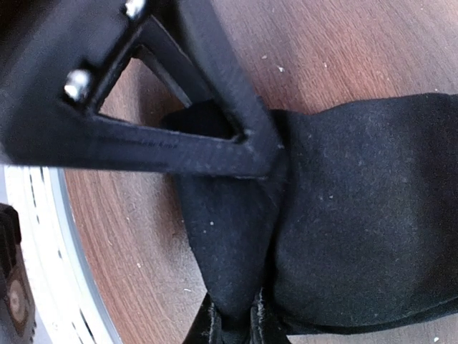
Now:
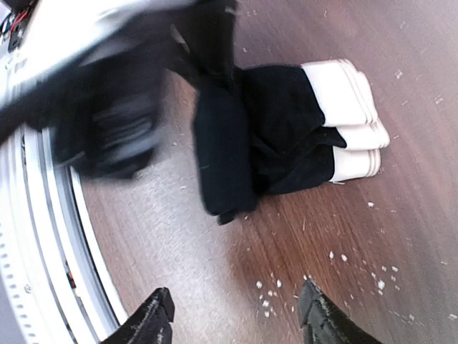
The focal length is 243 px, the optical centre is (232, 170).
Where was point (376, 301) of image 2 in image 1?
out of view
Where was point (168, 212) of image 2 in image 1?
[173, 310]
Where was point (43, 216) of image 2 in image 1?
[58, 267]
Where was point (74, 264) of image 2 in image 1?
[91, 320]
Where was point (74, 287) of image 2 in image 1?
[94, 337]
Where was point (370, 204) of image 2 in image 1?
[434, 338]
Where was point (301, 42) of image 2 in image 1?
[386, 51]
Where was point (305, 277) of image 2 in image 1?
out of view
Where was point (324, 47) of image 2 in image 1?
[426, 63]
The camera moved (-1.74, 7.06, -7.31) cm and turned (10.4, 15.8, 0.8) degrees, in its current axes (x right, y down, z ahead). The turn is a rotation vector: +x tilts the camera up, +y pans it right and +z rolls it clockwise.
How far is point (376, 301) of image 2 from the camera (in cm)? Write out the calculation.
Same point in image 1: out of view, so can't triangulate
Depth ≈ 13.9 cm
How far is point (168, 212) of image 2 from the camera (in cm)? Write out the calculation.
Same point in image 1: (173, 310)
Lens distortion: too large to triangulate
Depth ≈ 16.3 cm
